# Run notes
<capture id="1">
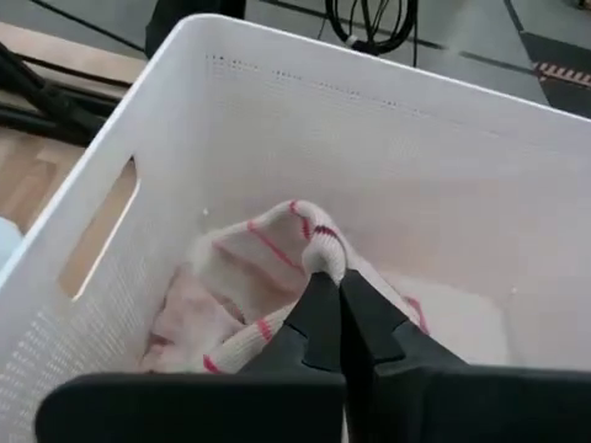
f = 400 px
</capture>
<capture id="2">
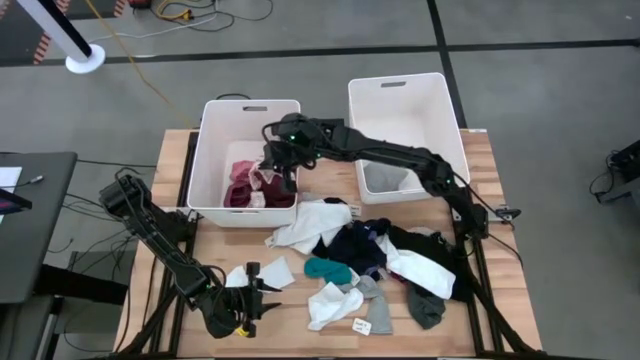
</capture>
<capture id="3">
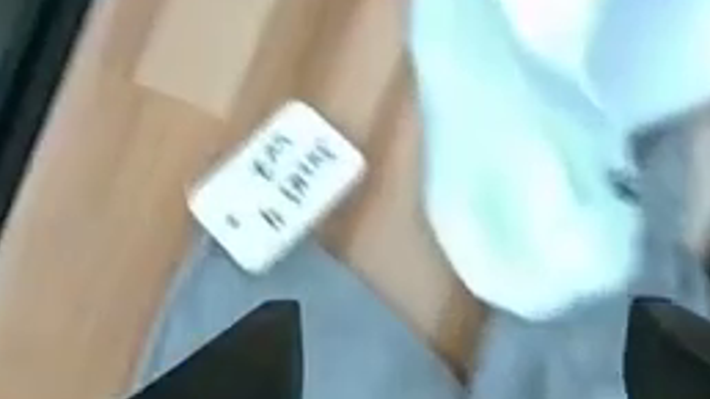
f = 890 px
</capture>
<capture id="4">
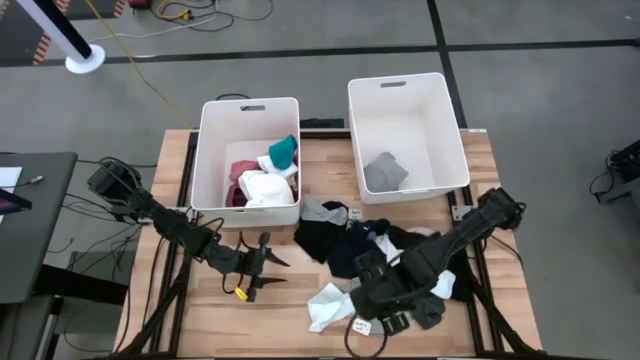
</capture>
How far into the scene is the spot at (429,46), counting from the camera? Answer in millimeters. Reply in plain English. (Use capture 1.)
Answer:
About 2463 mm.
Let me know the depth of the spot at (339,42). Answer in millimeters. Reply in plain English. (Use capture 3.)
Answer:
Approximately 284 mm.
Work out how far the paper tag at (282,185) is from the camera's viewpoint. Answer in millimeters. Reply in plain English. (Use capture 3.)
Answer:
I'd say 277 mm.
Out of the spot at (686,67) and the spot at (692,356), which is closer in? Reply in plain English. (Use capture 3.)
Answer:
Going with the spot at (692,356).
